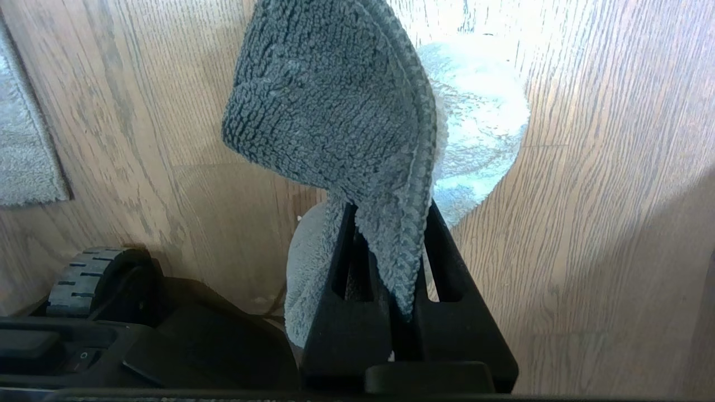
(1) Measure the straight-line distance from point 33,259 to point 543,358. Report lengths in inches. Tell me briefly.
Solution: Close to 31.8 inches.
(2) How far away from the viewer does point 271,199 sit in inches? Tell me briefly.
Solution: 18.9 inches from the camera.
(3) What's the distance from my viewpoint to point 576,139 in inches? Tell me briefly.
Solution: 17.5 inches from the camera.
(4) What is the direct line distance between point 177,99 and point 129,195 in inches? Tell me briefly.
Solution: That's roughly 6.1 inches.
